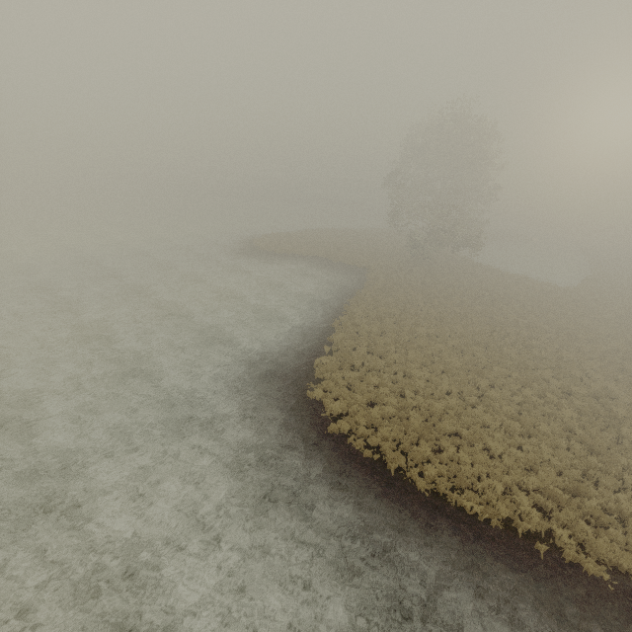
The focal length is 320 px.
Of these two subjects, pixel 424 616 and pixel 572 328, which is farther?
pixel 572 328

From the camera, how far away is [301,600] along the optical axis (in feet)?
28.8

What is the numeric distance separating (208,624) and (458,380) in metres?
15.5

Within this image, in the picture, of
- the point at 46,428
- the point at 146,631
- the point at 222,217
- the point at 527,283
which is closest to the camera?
the point at 146,631

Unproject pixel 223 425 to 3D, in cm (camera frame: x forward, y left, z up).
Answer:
(1408, 411, -486)

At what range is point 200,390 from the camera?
1598cm

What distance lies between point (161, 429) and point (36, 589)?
5743mm

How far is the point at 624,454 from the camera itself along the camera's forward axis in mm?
14344

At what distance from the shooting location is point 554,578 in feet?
32.0

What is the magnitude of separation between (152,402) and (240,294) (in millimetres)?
13942

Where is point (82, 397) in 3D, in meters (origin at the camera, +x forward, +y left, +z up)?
(14.91, 11.02, -3.85)

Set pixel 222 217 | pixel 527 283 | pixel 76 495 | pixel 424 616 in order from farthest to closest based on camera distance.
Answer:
pixel 222 217 > pixel 527 283 > pixel 76 495 > pixel 424 616

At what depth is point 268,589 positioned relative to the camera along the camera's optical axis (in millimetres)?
8953

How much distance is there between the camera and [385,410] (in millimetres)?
15203

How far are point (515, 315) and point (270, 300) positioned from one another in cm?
2199

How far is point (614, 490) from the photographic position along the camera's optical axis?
12.8m

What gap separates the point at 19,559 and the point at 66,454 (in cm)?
366

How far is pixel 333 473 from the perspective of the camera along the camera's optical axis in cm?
1232

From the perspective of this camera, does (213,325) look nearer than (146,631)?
No

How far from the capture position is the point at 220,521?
1044 cm

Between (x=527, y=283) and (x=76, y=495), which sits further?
(x=527, y=283)
